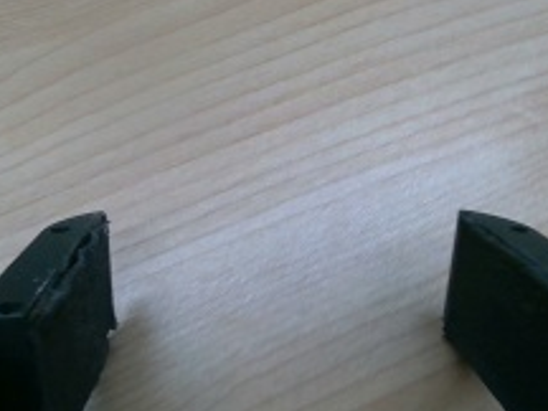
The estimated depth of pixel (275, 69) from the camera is 14.4 cm.
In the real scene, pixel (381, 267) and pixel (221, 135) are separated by 4.9 cm, point to point.
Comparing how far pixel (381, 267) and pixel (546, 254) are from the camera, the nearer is pixel (546, 254).
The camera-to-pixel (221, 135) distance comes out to 13.2 cm.
